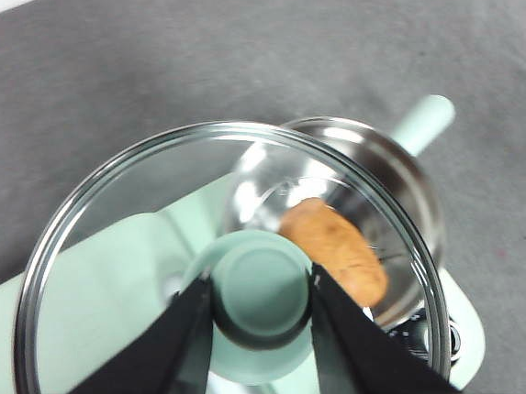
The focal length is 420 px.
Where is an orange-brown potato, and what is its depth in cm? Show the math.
Pixel: (330, 241)
Opposite edges: (292, 208), (386, 291)
Apparent size = sqrt((386 - 292)**2 + (291 - 208)**2) = 125 px
Physical size ~ 8.0 cm
Depth = focal length * physical size / apparent size = 420 * 8.0 / 125 = 26.9 cm
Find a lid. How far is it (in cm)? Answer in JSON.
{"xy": [149, 223], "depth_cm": 32.6}
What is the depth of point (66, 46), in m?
0.466
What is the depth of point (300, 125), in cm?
30.0
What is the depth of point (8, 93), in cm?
43.8
